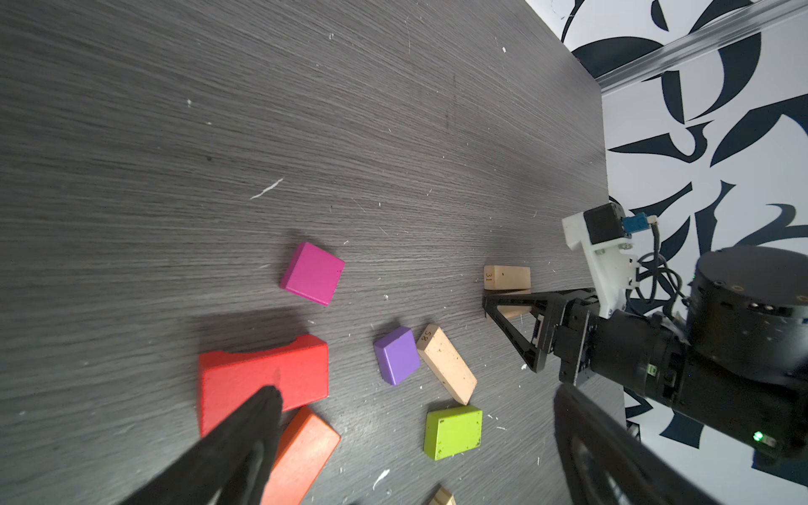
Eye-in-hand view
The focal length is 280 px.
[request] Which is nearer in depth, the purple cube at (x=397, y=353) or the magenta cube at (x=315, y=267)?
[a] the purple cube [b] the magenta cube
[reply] [b]
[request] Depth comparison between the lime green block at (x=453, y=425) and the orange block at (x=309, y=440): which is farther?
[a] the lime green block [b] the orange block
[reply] [a]
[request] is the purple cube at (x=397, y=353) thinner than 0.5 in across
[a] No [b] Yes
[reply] [a]
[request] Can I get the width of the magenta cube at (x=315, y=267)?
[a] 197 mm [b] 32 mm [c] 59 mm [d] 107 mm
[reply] [b]
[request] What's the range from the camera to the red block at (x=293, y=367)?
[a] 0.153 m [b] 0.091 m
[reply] [a]
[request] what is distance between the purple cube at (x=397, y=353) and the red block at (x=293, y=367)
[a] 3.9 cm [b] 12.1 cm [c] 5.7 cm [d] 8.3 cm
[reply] [d]
